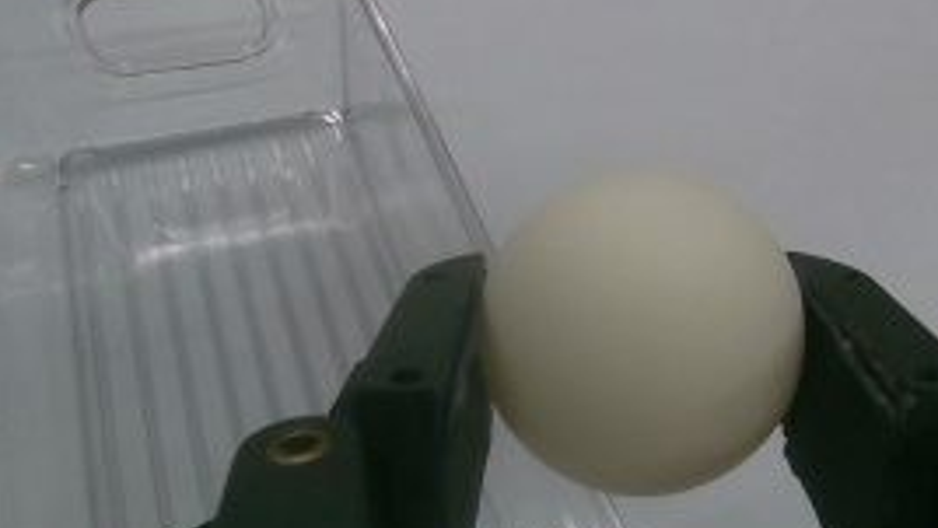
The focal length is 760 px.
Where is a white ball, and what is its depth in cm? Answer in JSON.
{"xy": [645, 333], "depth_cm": 6.9}
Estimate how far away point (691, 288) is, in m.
0.070
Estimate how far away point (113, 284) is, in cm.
22.0
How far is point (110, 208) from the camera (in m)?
0.235
